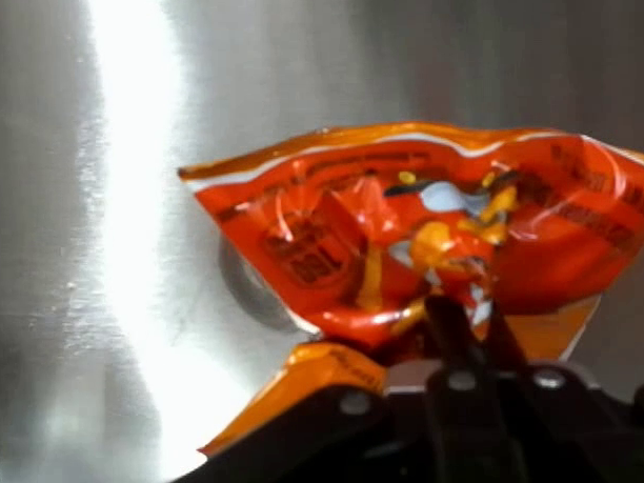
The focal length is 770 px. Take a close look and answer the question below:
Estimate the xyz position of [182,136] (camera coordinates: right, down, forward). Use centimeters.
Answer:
(-5.4, -4.0, 29.7)

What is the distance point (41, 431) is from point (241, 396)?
0.099 metres

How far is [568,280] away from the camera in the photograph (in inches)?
6.27

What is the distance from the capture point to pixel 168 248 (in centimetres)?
31.5

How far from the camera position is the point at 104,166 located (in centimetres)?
30.6

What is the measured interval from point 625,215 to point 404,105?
130 mm

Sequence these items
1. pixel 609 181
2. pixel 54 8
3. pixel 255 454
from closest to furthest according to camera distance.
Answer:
1. pixel 255 454
2. pixel 609 181
3. pixel 54 8

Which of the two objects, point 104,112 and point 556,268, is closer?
point 556,268

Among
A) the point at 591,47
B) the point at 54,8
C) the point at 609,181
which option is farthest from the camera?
the point at 54,8

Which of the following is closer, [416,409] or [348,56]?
[416,409]

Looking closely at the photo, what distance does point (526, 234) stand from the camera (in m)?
0.156

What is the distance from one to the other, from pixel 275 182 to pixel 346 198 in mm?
15

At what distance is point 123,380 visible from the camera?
0.338 metres

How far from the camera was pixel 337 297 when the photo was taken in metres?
0.163

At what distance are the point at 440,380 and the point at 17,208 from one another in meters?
0.247

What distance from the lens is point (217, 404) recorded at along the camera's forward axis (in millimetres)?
334

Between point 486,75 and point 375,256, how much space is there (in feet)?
0.423

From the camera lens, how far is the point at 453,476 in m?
0.092

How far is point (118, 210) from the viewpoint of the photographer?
31.2 centimetres

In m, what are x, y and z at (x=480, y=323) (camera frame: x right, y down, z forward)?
(0.031, 0.016, 0.152)

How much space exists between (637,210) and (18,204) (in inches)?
9.82

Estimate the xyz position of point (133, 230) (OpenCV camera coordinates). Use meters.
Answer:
(-0.077, -0.004, 0.314)

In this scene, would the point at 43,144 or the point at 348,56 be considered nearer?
the point at 348,56
